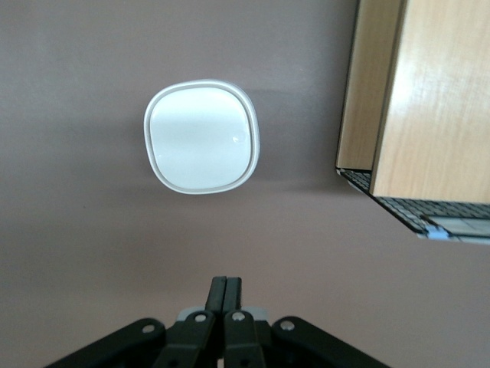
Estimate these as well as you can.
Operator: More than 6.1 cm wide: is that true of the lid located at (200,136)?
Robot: yes
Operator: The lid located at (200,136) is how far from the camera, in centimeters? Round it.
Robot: 34 cm
